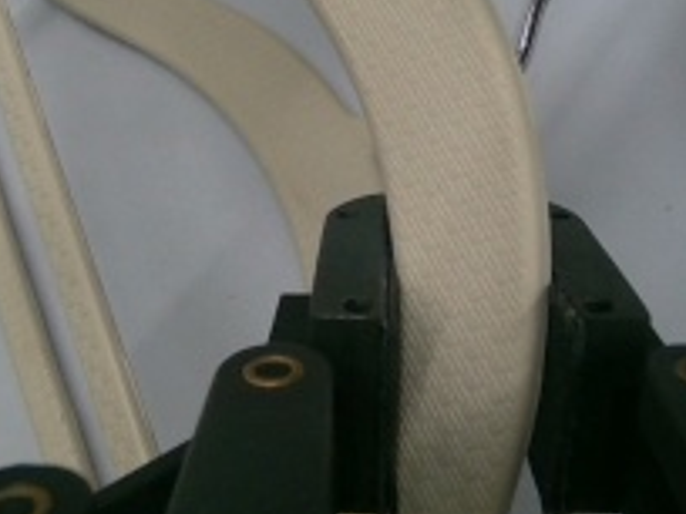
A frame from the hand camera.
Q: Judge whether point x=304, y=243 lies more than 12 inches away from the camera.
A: no
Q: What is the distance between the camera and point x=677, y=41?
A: 5.3 inches
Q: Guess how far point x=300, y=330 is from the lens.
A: 3.0 inches
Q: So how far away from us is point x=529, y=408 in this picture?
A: 3.0 inches
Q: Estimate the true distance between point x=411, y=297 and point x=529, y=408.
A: 0.7 inches
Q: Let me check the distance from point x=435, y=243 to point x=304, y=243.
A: 2.0 inches
